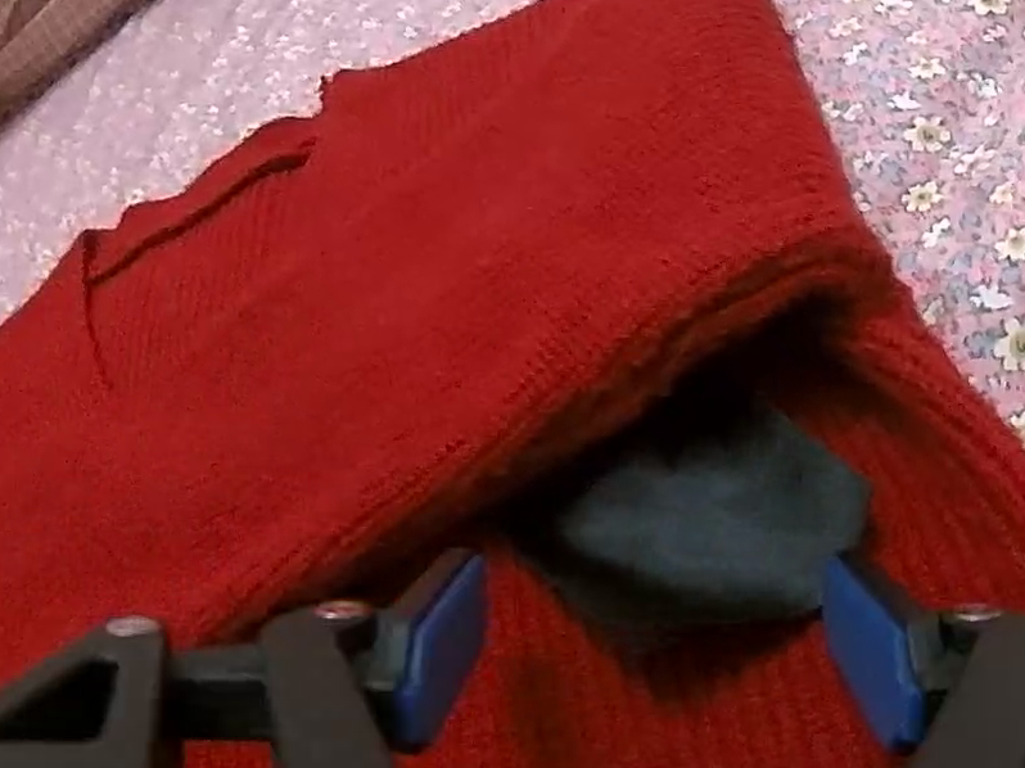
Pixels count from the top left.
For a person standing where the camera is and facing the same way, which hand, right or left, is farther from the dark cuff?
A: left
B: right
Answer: A
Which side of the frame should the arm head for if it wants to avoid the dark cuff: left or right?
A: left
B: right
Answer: A
